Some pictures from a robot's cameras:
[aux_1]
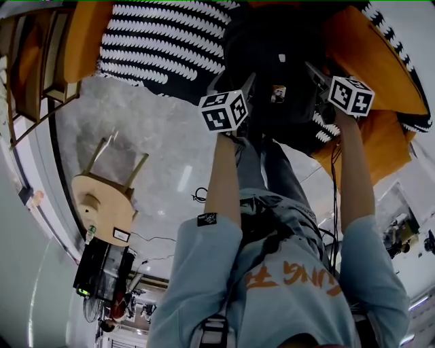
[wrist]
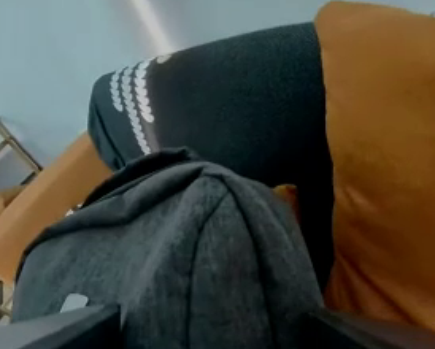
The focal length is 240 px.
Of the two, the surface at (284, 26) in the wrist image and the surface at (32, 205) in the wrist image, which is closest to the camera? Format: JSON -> {"value": "surface at (284, 26) in the wrist image"}
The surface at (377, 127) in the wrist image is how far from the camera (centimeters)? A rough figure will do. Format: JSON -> {"value_cm": 13}
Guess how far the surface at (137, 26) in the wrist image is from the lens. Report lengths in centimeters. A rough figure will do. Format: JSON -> {"value_cm": 40}
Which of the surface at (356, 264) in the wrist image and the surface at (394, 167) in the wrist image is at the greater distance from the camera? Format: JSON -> {"value": "surface at (356, 264) in the wrist image"}
